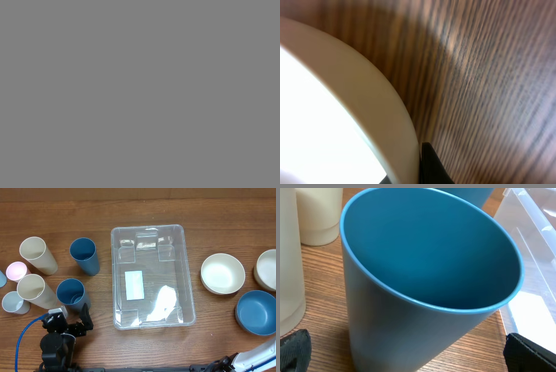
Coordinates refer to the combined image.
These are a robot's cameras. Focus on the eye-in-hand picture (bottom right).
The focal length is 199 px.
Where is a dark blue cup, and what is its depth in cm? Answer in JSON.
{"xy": [426, 275], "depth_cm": 16.2}
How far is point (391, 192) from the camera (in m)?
0.12
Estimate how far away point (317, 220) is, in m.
0.26
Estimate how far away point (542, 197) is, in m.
0.33
